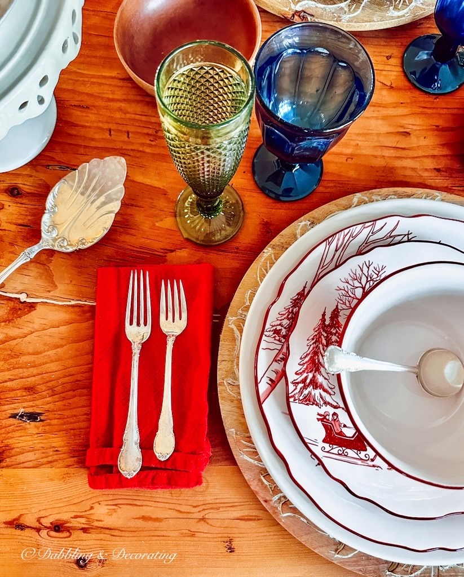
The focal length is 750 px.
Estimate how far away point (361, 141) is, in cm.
72.3
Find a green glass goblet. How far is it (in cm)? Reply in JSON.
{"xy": [206, 134], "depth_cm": 56.1}
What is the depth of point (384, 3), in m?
0.734
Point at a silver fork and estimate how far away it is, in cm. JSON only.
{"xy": [137, 340], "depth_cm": 65.2}
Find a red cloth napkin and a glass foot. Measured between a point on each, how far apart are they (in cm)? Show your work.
Red cloth napkin: at (151, 380), depth ~ 64.8 cm
Glass foot: at (210, 225), depth ~ 69.8 cm
Difference across the image ~ 14.6 cm
Depth difference = 69.8 - 64.8 = 5.0 cm
Straight-line distance = sqrt(difference across the image**2 + depth difference**2) = sqrt(14.6**2 + 5.0**2) = 15.4 cm
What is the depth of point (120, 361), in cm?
65.2
